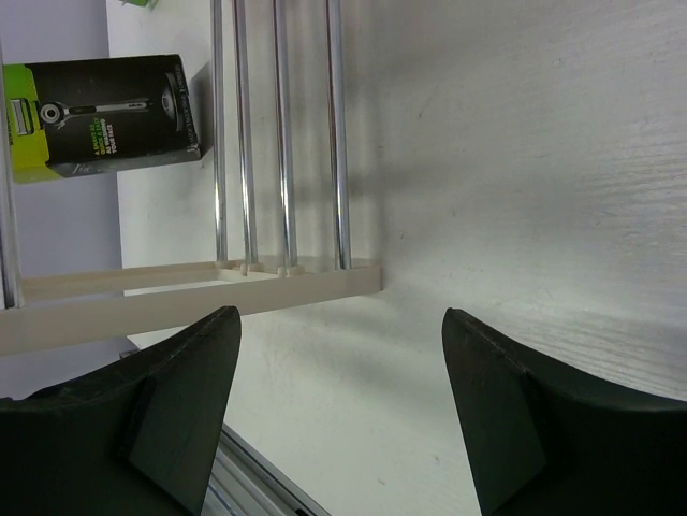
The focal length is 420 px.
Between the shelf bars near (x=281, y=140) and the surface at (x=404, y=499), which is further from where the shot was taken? The shelf bars near (x=281, y=140).
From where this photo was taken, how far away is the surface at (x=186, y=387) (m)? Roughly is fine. 0.10 m.
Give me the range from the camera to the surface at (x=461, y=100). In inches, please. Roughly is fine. 8 in.
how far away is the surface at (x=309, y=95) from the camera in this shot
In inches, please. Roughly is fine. 12 in.
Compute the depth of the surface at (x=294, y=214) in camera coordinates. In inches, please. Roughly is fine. 12 in.
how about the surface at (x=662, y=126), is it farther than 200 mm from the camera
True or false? False.
